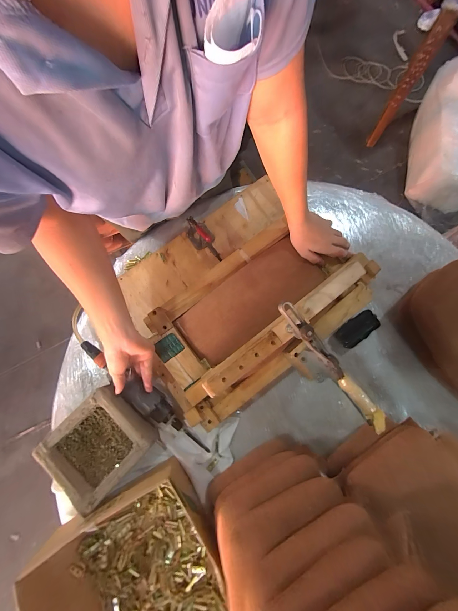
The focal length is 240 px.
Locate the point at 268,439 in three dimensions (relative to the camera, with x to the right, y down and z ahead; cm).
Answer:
(9.3, 30.4, 57.9)

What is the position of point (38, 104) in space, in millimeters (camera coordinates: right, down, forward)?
(-134, -142, 166)

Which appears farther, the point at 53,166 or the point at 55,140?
the point at 53,166

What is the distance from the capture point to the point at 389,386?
1.928 feet

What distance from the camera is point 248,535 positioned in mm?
364

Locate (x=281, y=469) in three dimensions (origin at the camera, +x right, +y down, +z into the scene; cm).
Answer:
(9.1, 28.1, 43.9)

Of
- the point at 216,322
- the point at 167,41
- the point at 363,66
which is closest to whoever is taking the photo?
the point at 167,41

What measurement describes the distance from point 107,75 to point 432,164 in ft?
5.939

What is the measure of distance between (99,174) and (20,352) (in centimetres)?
150.1

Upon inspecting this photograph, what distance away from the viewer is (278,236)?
578 millimetres

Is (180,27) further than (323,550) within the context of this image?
No

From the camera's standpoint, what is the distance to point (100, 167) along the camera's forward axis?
0.233 meters

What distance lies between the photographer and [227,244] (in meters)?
0.627

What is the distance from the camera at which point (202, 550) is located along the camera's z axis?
1.704 ft

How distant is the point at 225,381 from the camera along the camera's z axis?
457 millimetres

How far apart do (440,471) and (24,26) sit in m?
0.682

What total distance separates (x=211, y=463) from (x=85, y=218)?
55.5 centimetres

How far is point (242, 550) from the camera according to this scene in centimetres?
35.1

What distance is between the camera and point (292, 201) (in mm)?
447

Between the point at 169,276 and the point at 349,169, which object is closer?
the point at 169,276

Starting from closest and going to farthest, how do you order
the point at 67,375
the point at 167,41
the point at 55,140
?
1. the point at 167,41
2. the point at 55,140
3. the point at 67,375

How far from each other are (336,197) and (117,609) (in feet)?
3.522

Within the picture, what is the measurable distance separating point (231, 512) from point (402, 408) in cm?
44.1
